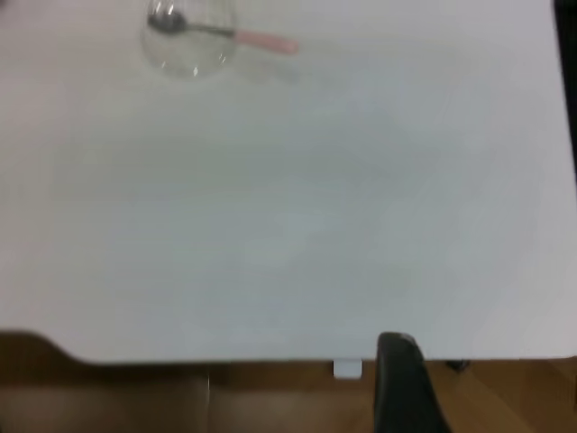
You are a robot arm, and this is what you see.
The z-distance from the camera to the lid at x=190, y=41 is 501 mm.
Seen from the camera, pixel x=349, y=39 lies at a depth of 501 mm.
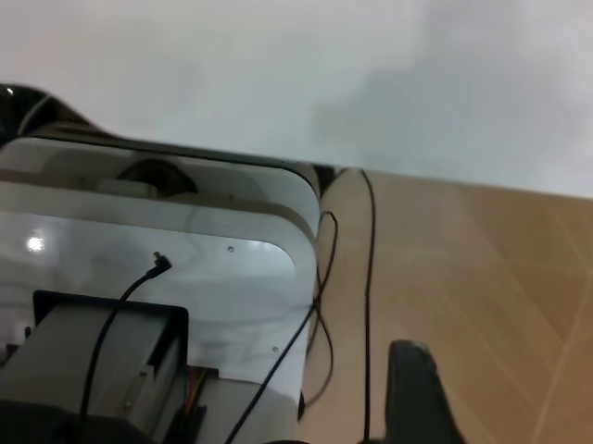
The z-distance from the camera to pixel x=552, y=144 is 349 mm.
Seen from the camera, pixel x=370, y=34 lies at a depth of 328 mm.
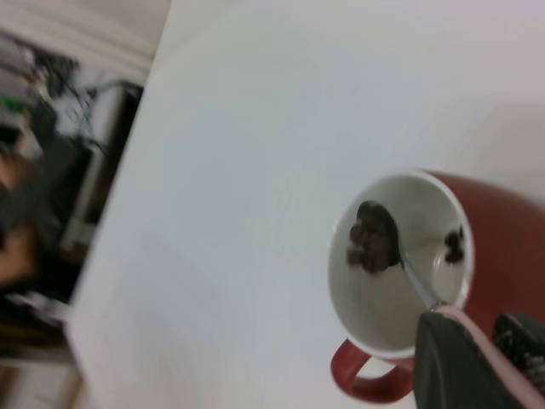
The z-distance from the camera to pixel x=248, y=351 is 429 mm.
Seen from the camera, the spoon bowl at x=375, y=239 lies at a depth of 237 mm.
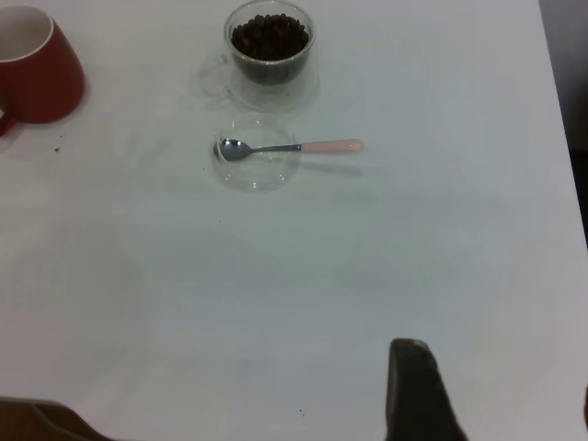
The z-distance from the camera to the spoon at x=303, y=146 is 565 mm.
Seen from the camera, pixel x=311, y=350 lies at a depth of 467 mm.
